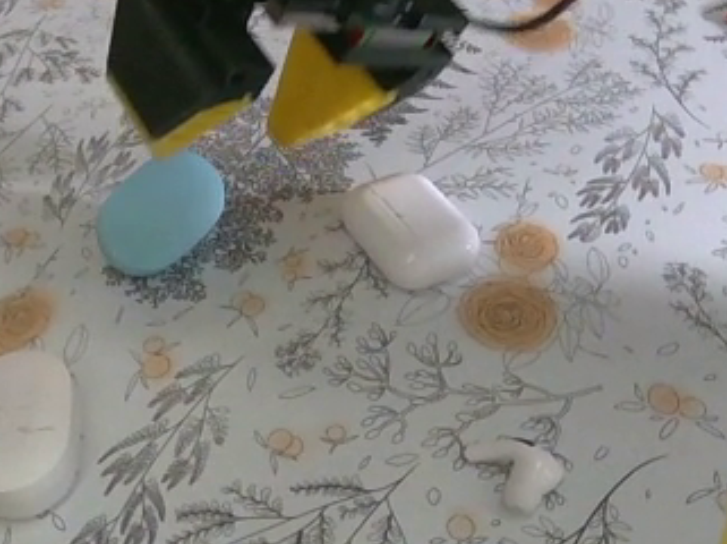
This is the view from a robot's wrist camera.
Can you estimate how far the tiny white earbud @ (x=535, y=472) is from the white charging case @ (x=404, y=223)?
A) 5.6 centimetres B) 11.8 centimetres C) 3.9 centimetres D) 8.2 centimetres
B) 11.8 centimetres
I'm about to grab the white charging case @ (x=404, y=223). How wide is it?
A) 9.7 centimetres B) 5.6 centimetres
B) 5.6 centimetres
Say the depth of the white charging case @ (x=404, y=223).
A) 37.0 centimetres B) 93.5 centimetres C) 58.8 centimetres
A) 37.0 centimetres
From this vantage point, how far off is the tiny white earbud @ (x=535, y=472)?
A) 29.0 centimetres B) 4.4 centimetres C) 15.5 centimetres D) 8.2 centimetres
A) 29.0 centimetres
